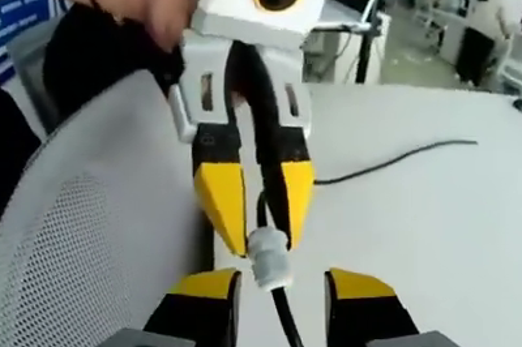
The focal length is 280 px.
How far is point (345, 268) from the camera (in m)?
0.262
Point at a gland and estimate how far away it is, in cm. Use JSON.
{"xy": [268, 261], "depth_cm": 11.7}
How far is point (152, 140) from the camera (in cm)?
29.0
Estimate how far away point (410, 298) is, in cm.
22.5
